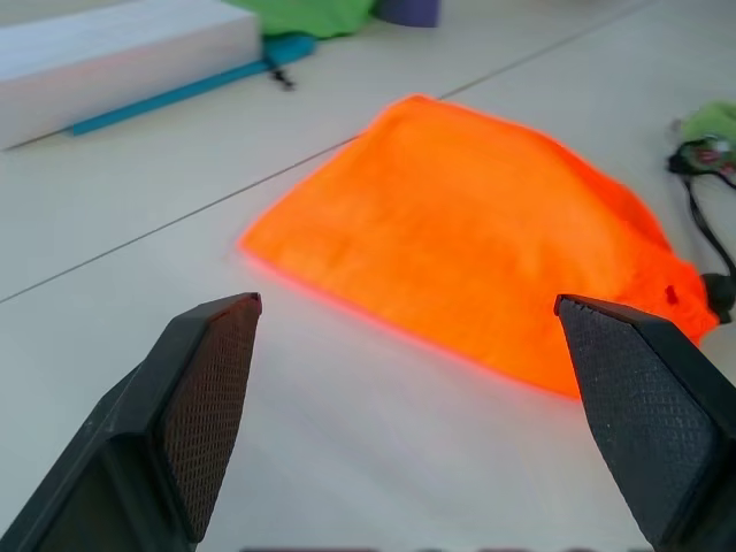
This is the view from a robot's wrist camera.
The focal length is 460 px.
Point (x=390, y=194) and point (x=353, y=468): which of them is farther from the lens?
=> The more distant is point (x=390, y=194).
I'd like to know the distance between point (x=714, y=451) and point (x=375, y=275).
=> They're about 5.8 inches apart.
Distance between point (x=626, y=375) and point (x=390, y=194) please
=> approx 6.6 inches
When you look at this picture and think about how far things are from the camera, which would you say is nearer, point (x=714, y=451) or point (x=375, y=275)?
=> I'd say point (x=714, y=451).
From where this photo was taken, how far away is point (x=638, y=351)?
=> I'd say 2.9 inches.
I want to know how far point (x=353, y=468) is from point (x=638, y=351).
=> Roughly 3.8 inches in a straight line.
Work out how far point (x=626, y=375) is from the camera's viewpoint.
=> Maybe 3.0 inches.
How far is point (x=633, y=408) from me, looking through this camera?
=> 2.9 inches or so.
